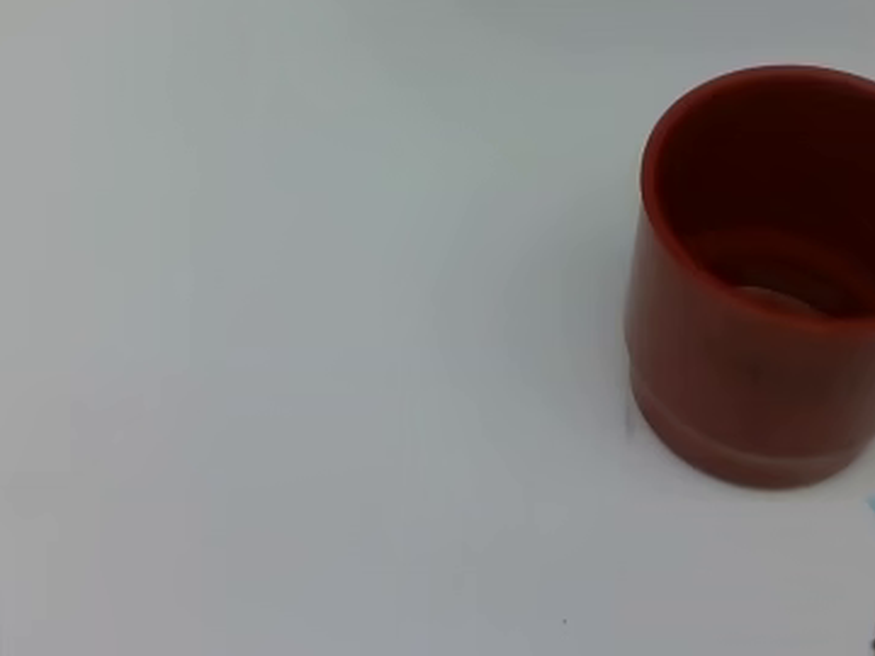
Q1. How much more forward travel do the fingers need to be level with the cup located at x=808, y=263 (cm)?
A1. 29.2

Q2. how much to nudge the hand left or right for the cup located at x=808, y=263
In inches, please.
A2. 4.8 right

